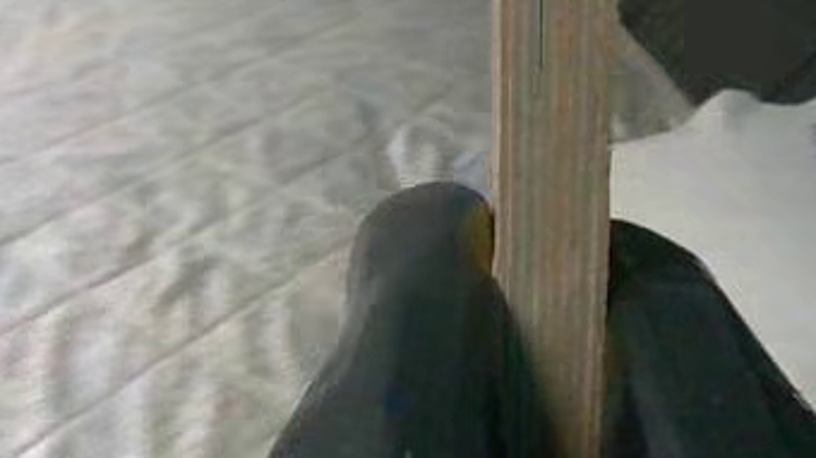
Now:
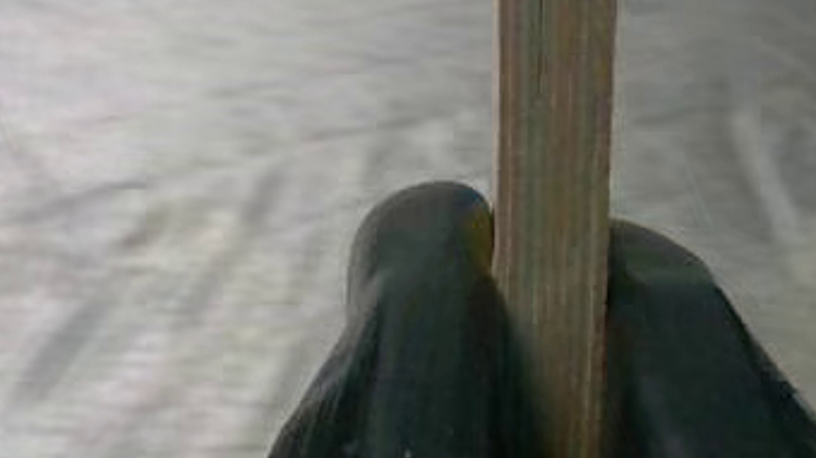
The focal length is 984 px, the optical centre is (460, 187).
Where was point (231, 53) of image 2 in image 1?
out of view
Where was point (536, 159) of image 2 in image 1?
moved
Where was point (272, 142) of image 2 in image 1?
out of view
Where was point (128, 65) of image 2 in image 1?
out of view
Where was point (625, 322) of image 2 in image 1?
on the gripper
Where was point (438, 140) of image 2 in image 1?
[50, 250]
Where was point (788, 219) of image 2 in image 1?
hidden
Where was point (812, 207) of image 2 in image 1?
hidden
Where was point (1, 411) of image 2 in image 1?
out of view
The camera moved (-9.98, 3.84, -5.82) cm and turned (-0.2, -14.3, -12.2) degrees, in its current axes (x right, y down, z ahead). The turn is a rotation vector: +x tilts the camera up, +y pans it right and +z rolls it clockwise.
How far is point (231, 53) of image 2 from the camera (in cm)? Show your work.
In image 1: out of view, so can't triangulate
Depth ≈ 91.9 cm
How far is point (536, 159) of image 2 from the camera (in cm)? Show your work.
In image 1: it moved, so can't triangulate
Depth ≈ 7.8 cm
